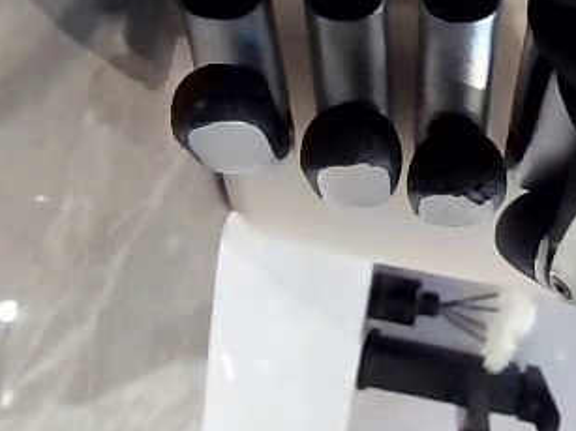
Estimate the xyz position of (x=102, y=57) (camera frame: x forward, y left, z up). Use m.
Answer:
(0.117, 0.033, 0.029)

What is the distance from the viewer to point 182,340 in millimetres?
172

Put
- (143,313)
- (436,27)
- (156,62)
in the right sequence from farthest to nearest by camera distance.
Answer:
(143,313), (156,62), (436,27)

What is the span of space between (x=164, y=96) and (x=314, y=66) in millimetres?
35

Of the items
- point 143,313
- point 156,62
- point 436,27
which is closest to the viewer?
point 436,27

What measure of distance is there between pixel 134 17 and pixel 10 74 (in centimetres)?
2.5

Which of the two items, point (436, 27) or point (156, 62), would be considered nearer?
point (436, 27)

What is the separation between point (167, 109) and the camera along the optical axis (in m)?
0.132

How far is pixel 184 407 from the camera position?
181mm

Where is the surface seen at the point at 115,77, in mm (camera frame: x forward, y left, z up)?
(120, 32, 26)

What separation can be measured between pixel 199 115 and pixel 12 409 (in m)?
0.066

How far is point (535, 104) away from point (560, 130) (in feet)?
0.053

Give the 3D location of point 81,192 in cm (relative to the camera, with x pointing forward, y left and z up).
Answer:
(12.4, 4.0, 0.4)

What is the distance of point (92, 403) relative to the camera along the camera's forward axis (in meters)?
0.139

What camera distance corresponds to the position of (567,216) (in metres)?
0.089

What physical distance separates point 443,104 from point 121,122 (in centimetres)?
6.6

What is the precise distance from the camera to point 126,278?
14.2 centimetres

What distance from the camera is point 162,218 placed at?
0.151m

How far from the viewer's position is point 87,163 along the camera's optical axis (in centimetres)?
12.3

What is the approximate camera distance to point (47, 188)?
0.381ft

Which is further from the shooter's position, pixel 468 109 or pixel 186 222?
pixel 186 222

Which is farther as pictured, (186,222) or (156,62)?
(186,222)

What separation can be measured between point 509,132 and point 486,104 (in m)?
0.010
